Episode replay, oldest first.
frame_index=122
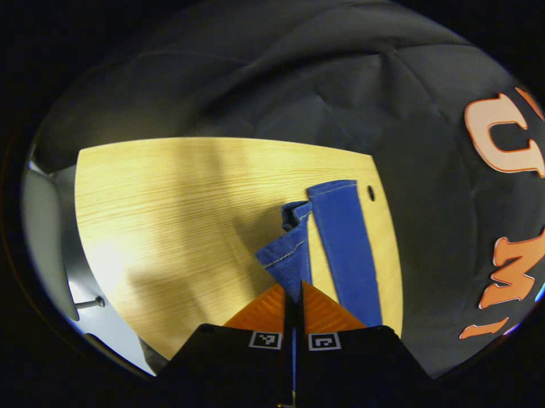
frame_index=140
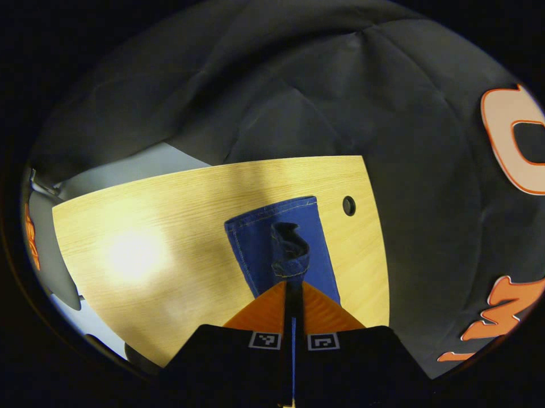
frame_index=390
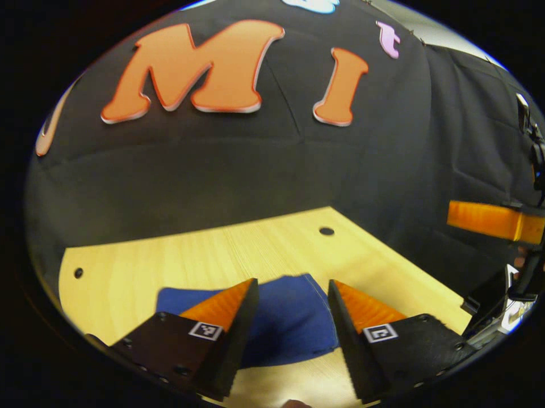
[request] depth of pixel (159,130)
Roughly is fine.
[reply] Pixel (159,130) sits about 28 centimeters away.
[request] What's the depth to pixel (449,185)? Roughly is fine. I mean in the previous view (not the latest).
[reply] It's roughly 30 centimeters from the lens.
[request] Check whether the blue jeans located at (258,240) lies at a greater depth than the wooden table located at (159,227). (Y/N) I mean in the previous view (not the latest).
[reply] Y.
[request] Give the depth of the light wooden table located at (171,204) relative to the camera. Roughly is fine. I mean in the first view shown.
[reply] It's about 18 centimeters away.
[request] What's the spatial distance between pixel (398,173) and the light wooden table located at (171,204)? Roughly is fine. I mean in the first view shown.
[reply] It comes to 71 centimeters.
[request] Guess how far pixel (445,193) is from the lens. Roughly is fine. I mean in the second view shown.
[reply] 31 centimeters.
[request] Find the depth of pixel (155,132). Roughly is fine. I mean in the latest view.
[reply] About 28 centimeters.
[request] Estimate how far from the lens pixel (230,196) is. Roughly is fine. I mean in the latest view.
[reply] About 46 centimeters from the camera.
